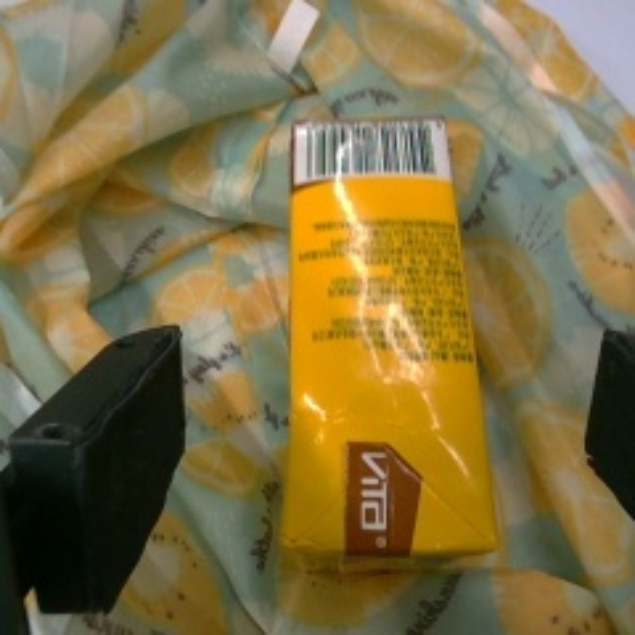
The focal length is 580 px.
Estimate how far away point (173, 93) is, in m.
0.179
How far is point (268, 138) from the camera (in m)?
0.197
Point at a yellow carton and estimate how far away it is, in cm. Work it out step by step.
Location: (384, 358)
Endpoints: (292, 345), (472, 345)
Size in the image = 472 − 292 = 180 px
Physical size ≈ 3.8 cm
Depth = focal length × physical size / size in the image = 580 × 3.8 / 180 = 12.2 cm
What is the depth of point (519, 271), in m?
0.173
